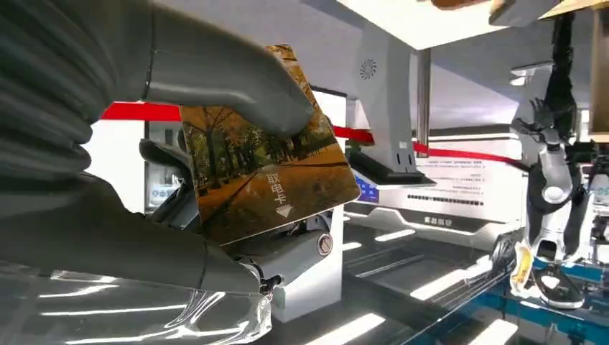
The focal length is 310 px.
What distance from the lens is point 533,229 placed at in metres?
1.60

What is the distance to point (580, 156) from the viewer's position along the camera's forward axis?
1549 mm

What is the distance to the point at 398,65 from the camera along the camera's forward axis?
4.581 ft

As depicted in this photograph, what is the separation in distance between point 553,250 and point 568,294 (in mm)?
365

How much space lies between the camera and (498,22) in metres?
0.40

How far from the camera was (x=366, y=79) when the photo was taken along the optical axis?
4.720ft

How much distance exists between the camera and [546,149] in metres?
1.50

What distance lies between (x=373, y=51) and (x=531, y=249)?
128.0 cm

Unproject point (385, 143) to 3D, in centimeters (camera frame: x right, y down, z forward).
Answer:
(35.3, -14.0, 137.0)

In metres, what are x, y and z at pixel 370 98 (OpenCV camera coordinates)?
(0.302, -0.354, 1.425)

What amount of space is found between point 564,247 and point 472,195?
6.12m

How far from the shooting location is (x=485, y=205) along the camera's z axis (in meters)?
6.86

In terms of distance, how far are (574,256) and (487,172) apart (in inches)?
233.94

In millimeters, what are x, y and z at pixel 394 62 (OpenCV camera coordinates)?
(398, -504, 1380)

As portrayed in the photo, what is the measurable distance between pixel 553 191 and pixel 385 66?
101.5cm

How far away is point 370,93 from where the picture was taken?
142.4 cm

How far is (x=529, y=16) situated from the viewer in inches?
14.97
